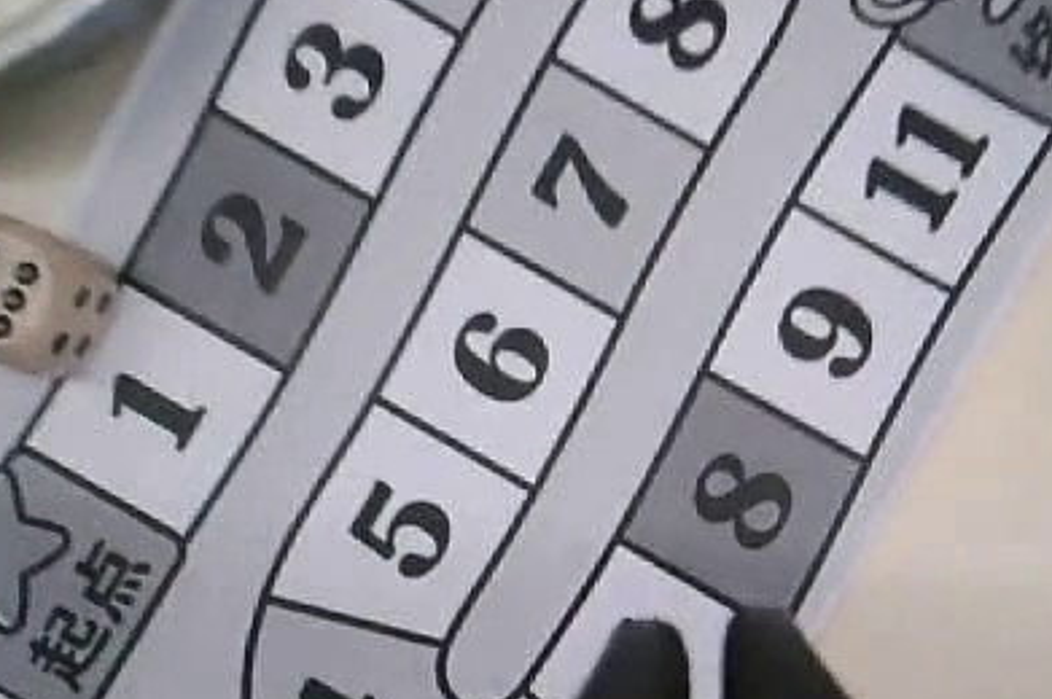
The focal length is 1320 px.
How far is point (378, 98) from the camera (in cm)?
32.3
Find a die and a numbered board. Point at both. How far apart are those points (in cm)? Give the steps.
Die: pixel (22, 297), depth ≈ 29.7 cm
Numbered board: pixel (566, 216), depth ≈ 32.2 cm
Offset across the image ≈ 12.1 cm
Depth offset = 32.2 − 29.7 = 2.5 cm
Straight-line distance = √(offset across the image² + depth offset²) = √(12.1² + 2.5²) = 12.4 cm
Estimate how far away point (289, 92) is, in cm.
32.3
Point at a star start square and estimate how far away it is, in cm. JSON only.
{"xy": [41, 584], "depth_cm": 32.2}
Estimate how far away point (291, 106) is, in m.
0.323
